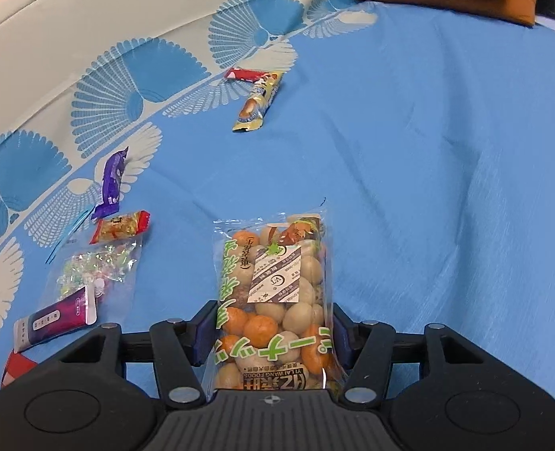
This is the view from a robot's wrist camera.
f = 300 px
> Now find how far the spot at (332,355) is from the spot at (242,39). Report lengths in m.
0.618 m
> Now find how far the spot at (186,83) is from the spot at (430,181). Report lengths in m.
0.464 m
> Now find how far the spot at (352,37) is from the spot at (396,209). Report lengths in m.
0.444 m
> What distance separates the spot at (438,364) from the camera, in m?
0.062 m
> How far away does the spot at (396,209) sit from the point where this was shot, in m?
0.194 m
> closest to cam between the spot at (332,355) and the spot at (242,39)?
the spot at (332,355)
